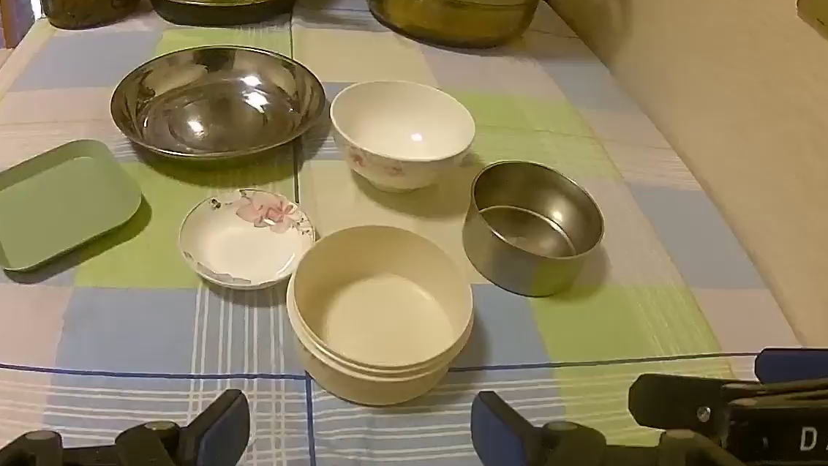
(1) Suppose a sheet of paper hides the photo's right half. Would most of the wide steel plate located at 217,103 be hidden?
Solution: no
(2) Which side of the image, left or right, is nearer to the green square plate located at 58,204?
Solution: left
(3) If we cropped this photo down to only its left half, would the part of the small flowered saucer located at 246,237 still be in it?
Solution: yes
